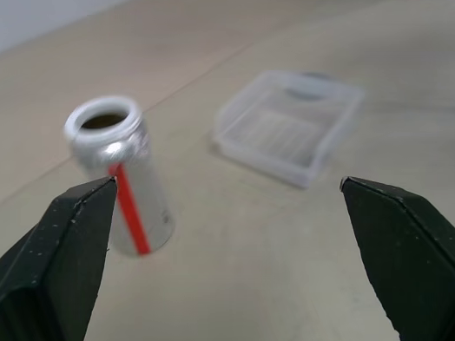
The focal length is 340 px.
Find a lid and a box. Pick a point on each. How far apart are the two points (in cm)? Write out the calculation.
Lid: at (306, 91), depth ≈ 35.4 cm
Box: at (289, 126), depth ≈ 32.2 cm
Gap across the image ≈ 4.8 cm
Depth gap = 35.4 − 32.2 = 3.2 cm
Distance = √(gap across the image² + depth gap²) = √(4.8² + 3.2²) = 5.8 cm
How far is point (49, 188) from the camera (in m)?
0.301
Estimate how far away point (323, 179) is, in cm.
27.0
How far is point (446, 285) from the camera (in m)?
0.062
